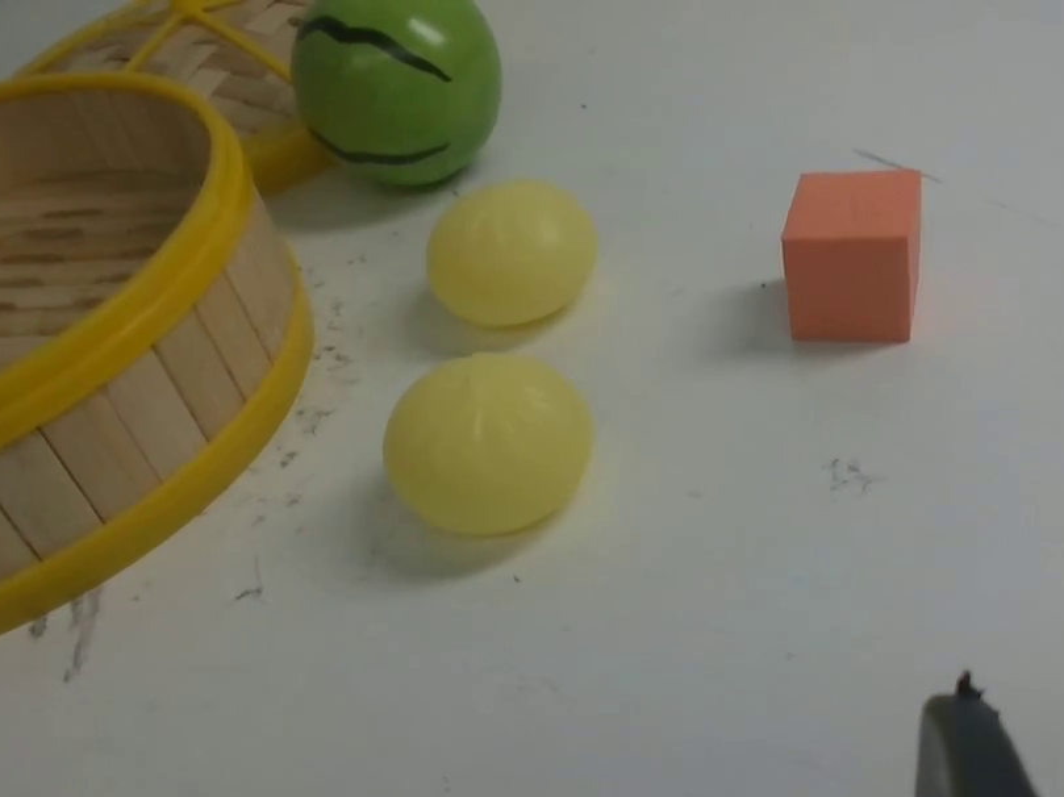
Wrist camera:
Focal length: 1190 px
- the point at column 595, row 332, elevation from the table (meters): 0.00
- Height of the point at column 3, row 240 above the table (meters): 0.03
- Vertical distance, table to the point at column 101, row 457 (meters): 0.03
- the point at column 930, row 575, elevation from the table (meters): 0.00
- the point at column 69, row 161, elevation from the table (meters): 0.04
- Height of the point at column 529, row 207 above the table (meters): 0.04
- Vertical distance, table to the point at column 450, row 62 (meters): 0.05
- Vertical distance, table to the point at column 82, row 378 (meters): 0.06
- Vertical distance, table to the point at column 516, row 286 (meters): 0.02
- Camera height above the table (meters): 0.22
